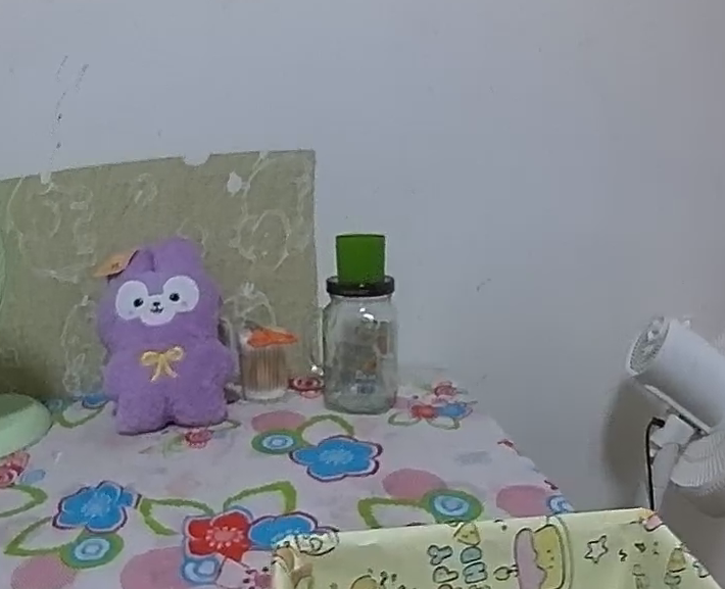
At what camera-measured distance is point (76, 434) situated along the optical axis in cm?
62.6

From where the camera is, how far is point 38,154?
686 mm

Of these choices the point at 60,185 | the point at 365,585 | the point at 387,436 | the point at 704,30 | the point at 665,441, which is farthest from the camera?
the point at 704,30

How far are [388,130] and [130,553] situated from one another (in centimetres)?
57.4

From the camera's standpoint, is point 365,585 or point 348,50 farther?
point 348,50

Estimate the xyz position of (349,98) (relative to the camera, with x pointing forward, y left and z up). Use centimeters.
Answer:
(75.6, 1.2, 24.5)

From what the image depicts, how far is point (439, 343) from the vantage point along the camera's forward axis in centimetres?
83.7

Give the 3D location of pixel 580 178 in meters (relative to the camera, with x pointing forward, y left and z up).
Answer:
(0.835, -0.300, 0.174)

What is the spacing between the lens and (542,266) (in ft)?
2.78

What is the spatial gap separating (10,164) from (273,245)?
0.34m

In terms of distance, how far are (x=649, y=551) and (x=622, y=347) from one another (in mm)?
669

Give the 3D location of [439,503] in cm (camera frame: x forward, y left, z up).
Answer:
(48.8, -6.4, -16.7)

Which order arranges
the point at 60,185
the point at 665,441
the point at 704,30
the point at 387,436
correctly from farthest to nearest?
the point at 704,30
the point at 665,441
the point at 60,185
the point at 387,436

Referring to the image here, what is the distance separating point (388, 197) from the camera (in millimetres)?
788

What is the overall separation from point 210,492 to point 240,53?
1.683ft

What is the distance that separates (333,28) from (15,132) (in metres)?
0.40

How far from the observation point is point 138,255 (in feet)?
2.32

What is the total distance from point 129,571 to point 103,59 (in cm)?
58.8

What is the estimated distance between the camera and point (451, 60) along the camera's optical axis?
771mm

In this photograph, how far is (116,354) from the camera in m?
0.64

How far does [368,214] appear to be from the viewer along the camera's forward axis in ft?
2.58

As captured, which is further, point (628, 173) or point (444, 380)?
point (628, 173)

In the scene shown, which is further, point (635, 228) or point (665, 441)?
point (635, 228)
